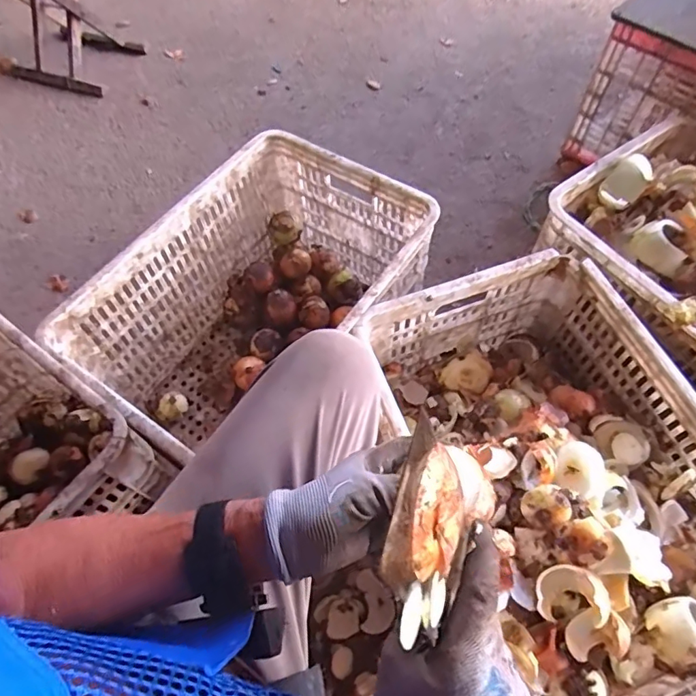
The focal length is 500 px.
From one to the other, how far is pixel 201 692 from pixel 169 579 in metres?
0.10

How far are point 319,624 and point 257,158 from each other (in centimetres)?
75.1

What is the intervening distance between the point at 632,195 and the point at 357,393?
2.119 ft

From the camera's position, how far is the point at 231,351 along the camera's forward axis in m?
0.96

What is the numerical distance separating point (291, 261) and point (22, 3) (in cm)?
118.9

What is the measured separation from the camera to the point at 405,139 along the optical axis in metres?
1.28

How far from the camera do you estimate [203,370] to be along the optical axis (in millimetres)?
949

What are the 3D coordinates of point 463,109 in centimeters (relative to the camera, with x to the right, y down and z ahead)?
(32.0, -66.1, 137.8)

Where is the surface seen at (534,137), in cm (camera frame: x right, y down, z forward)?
(48.8, -55.0, 130.3)

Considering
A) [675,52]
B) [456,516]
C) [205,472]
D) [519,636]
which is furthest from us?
[675,52]

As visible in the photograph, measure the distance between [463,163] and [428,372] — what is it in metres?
0.64

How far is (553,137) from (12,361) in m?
1.32

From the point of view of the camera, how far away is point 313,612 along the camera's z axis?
2.347 ft

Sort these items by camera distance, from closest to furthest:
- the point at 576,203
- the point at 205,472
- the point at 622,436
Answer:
the point at 205,472
the point at 622,436
the point at 576,203

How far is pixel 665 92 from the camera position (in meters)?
1.01

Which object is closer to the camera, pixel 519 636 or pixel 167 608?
pixel 167 608

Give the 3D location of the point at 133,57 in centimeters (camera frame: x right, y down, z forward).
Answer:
(-67.0, -90.9, 155.6)

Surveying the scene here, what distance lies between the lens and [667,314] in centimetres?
66.8

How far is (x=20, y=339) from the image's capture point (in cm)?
64.1

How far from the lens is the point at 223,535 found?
330 mm

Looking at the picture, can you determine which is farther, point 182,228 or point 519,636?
point 182,228

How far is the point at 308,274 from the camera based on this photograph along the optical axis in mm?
978

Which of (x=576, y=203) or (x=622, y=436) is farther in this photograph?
(x=576, y=203)
